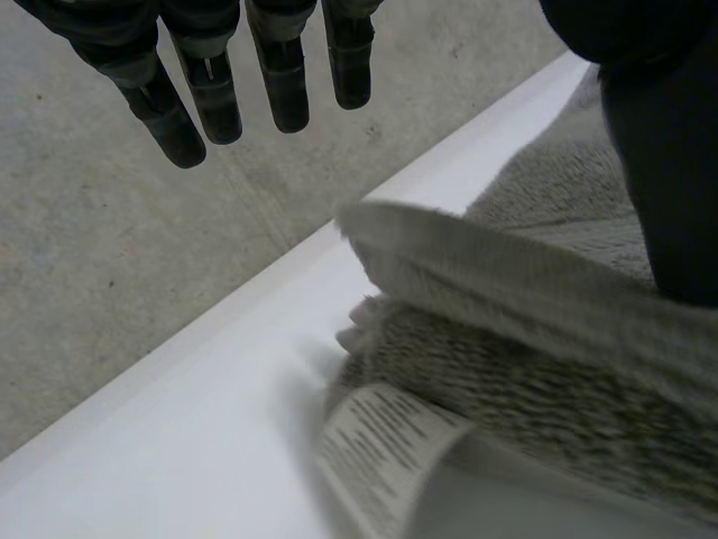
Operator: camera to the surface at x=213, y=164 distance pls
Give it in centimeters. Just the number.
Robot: 58.5
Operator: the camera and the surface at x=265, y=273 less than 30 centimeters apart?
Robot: no
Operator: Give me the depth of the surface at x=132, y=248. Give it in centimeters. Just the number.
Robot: 55.6
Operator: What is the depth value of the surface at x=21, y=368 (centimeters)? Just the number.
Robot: 52.1
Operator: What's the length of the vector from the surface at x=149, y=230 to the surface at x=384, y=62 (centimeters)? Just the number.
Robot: 41.9
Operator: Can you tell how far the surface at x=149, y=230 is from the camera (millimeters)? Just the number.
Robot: 562
